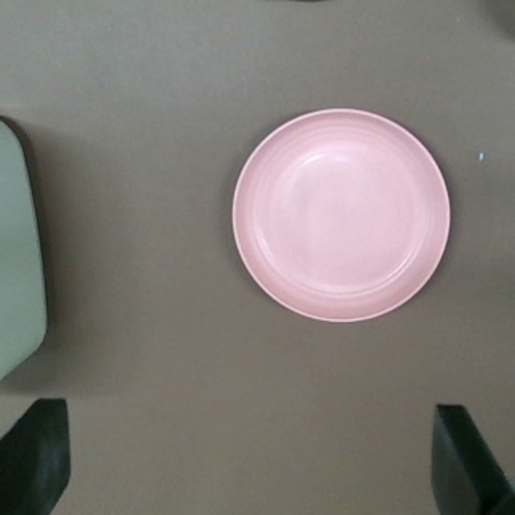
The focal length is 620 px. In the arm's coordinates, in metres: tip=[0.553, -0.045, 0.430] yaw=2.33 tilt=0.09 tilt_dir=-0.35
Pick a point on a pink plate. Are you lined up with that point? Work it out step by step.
Pink plate: pixel (340, 214)
Going straight down, the gripper lands at: (317, 211)
Offset right in the image ≈ 0.021 m
Offset up in the image ≈ -0.004 m
Image right, in the arm's axes = (cos(yaw), sin(yaw)) = (cos(2.33), sin(2.33)) = (-0.688, 0.725)
Image up, in the arm's axes = (-sin(yaw), cos(yaw)) = (-0.725, -0.688)
Move = offset right × image right + offset up × image up = 0.021 × (-0.688, 0.725) + (-0.004) × (-0.725, -0.688) = (-0.012, 0.018) m
New position = tip + move = (0.553, -0.045) + (-0.012, 0.018) = (0.541, -0.027) m
Distance to move = √((-0.012)² + 0.018²) = 0.022 m
Lined up (within 0.02 m)? 0.022 ≥ 0.02, so no
